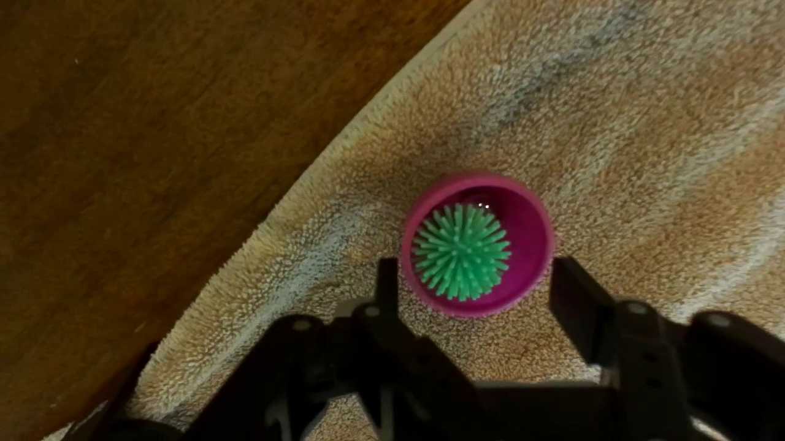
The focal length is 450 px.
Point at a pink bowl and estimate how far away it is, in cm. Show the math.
Location: (532, 242)
Opposite edges: (401, 245), (554, 245)
Size in pixels = 554 - 401 = 153 px
Physical size ≈ 5.9 cm
Depth = focal length × physical size / size in pixels = 450 × 5.9 / 153 = 17.4 cm
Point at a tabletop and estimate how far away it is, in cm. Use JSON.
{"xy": [154, 153], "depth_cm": 18.5}
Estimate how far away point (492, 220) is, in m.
0.177
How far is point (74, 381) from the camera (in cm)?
22.8
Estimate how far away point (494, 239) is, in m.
0.172
